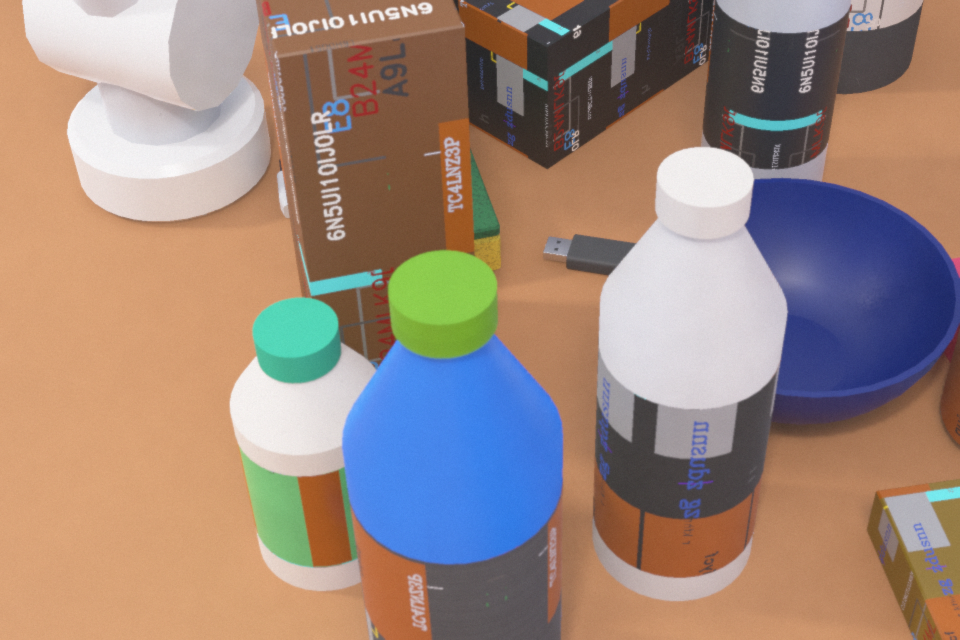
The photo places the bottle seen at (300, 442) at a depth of 53.0 cm.
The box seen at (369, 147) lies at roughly 54.6 cm from the camera.
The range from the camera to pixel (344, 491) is 55.0 cm.
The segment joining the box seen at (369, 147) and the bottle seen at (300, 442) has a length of 11.0 cm.
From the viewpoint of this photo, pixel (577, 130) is 77.2 cm away.
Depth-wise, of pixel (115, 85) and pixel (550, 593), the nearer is pixel (550, 593).
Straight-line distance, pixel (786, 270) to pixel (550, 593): 26.1 cm.
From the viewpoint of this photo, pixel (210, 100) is 71.8 cm away.
